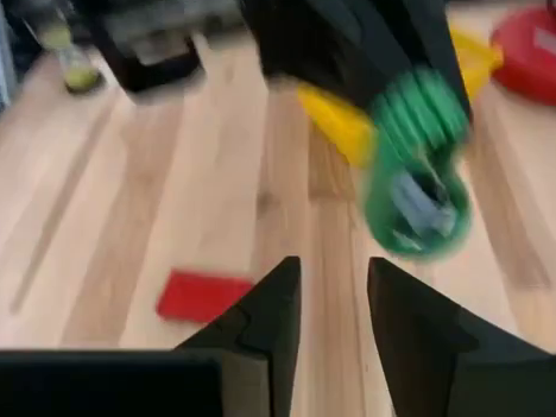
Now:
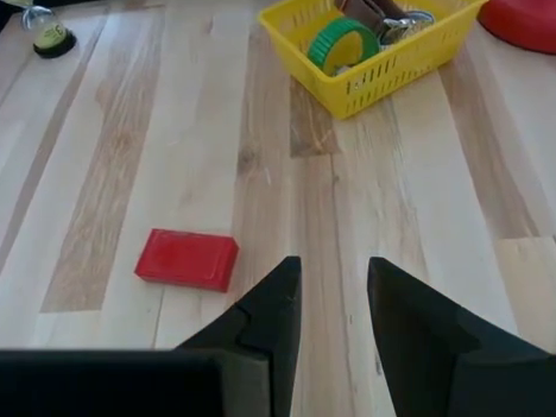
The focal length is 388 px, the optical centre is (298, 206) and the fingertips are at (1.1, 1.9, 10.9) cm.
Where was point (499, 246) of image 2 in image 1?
[512, 292]
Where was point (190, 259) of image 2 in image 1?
[208, 298]
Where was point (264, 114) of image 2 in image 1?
[283, 158]
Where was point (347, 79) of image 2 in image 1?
[365, 126]
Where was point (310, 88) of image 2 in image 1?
[329, 134]
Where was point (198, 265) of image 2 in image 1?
[216, 304]
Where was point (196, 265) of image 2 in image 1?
[214, 304]
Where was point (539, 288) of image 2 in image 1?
[553, 337]
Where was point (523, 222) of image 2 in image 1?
[535, 271]
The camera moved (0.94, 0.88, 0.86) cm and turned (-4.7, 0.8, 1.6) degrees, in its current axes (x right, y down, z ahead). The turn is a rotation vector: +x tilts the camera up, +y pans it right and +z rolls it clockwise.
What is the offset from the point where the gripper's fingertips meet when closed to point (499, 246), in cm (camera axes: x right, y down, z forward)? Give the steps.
In image 1: (512, 292)
Lens distortion: small
Without the rotation = (512, 292) rotated by (4.7, -0.8, -1.6) degrees = (504, 253)
Shift in y = 253 - 246 = 7 px, too small to triangulate
Depth by eye ~ 24.7 cm
Right of the camera = (x - centre x) * depth / focal length = (499 - 298) * 24.7 / 388 = 12.8 cm
Down from the camera = (y - centre y) * depth / focal length = (246 - 206) * 24.7 / 388 = 2.5 cm
From the fingertips = (right, down, depth) - fingertips = (12.8, 2.5, 24.7) - (1.1, 1.9, 10.9) = (11.7, 0.6, 13.8) cm
Between the fingers? no
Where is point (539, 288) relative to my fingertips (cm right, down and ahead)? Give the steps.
In image 1: (553, 337)
Lens distortion: small, but the shift is too small to rely on once the turn is undone
Depth by eye ~ 23.0 cm
Right of the camera ~ 14.5 cm
Down from the camera ~ 4.9 cm
From the fingertips = (right, down, depth) - fingertips = (14.5, 4.9, 23.0) - (1.1, 1.9, 10.9) = (13.4, 3.0, 12.1) cm
Between the fingers? no
